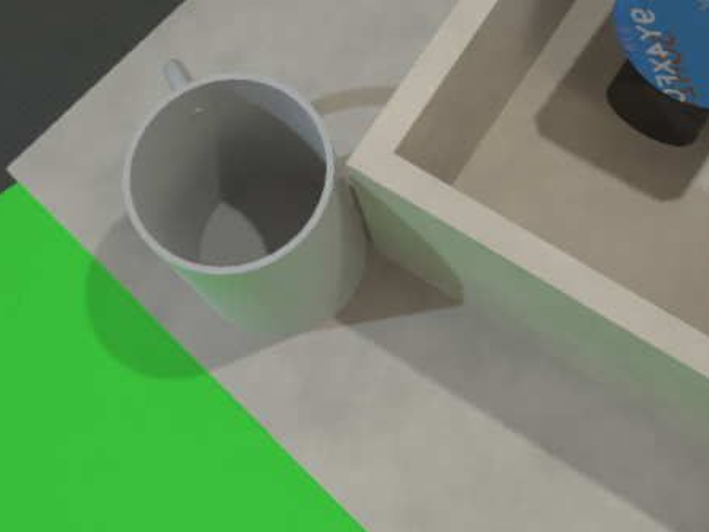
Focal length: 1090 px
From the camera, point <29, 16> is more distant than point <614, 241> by 34.2 inches.
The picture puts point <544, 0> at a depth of 20.2 inches.
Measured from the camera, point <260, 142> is 20.6 inches away.
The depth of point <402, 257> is 20.6 inches.
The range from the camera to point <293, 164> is 21.5 inches.
